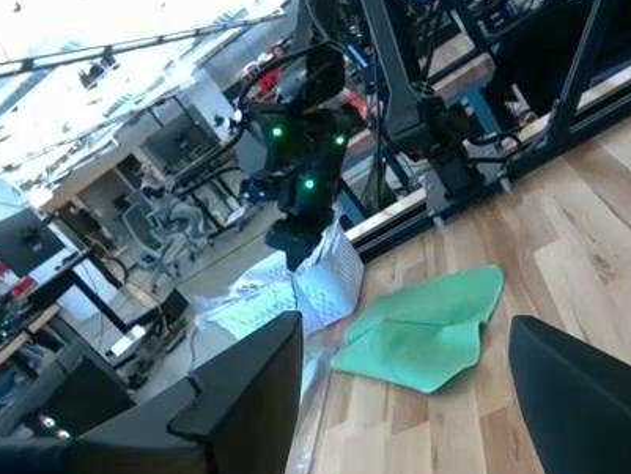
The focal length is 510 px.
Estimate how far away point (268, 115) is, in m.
0.528
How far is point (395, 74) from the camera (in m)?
0.685
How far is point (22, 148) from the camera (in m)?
4.665
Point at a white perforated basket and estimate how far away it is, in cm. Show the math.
Pixel: (323, 292)
Edges: (224, 327), (359, 260)
Size in the image = sqrt((359 - 224)^2 + (327 - 260)^2) = 151 px
Real size ≈ 20.9 cm
Distance from the camera = focal length * real size / size in the image = 510 * 20.9 / 151 = 70.6 cm
